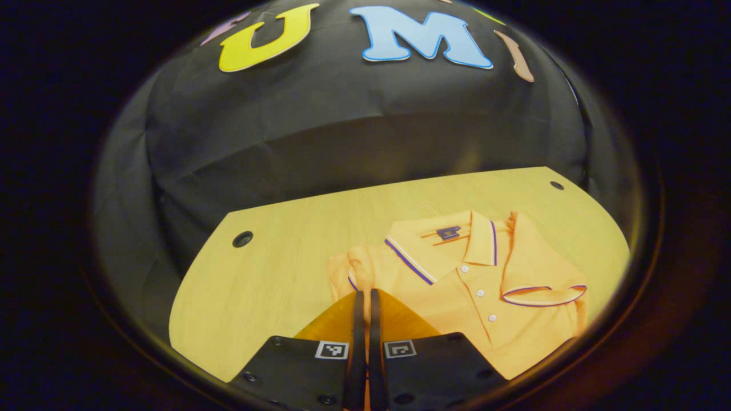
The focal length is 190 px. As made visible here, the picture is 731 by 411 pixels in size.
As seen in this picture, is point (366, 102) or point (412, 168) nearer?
point (366, 102)

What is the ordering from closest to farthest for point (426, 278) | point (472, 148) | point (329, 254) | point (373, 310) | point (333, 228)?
point (373, 310) → point (426, 278) → point (329, 254) → point (333, 228) → point (472, 148)

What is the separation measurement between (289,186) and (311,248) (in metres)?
0.284

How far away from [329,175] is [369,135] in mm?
160

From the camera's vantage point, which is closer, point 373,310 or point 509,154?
point 373,310

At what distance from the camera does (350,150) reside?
43.2 centimetres

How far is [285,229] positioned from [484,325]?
365 mm

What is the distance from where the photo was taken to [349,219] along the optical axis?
1.108 feet

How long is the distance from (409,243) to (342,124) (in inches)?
13.43

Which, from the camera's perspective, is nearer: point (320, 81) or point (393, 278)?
point (393, 278)

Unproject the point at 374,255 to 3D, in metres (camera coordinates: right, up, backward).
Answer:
(0.011, -0.067, -0.229)

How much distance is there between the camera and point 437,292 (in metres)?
0.174

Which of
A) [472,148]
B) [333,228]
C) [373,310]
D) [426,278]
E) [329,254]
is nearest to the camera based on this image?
[373,310]

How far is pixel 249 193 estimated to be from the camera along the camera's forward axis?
1.608 feet

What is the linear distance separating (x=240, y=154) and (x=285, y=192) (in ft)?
0.628

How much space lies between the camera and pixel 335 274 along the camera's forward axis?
0.693 ft

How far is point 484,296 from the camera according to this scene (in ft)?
0.499

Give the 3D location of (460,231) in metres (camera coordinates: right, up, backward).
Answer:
(0.140, -0.037, -0.244)

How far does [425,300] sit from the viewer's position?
0.168m

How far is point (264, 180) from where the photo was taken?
0.469 m

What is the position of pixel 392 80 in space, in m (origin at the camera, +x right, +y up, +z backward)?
(0.062, 0.342, -0.323)

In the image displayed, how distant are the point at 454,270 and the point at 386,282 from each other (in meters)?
0.086

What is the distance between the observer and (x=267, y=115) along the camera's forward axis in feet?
1.183
